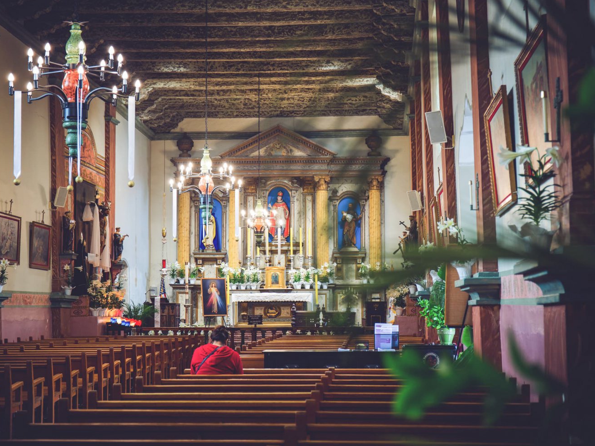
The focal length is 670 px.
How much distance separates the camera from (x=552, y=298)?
3.43m

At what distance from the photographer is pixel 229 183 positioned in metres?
15.7

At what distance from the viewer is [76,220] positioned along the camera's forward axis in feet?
51.5

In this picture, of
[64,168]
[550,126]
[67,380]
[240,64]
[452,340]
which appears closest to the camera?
[550,126]

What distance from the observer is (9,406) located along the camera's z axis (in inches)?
196

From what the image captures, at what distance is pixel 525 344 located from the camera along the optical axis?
197 inches

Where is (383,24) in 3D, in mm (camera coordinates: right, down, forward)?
(1793, -4147, 13917)

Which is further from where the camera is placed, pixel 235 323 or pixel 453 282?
pixel 235 323

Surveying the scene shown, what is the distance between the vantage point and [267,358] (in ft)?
25.7

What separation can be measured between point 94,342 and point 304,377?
247 inches

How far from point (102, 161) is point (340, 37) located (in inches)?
272

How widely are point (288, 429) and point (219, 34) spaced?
14136mm

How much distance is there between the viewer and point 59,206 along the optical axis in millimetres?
14312

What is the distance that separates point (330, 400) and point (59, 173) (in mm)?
11944

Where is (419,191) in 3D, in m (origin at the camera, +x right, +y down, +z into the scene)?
(2.84, -0.74, 15.50)

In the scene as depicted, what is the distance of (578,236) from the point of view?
3.27 metres

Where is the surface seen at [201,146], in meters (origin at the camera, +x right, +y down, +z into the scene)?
(-3.20, -2.53, 22.24)

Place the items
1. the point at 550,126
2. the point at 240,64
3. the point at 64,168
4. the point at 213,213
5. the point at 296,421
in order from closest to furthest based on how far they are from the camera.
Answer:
the point at 296,421
the point at 550,126
the point at 64,168
the point at 240,64
the point at 213,213

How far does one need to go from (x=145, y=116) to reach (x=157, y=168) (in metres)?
2.11

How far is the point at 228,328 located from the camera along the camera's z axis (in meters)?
16.0

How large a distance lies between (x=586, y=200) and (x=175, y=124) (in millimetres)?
19684

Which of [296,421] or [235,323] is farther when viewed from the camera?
[235,323]

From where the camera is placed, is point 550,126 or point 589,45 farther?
point 550,126
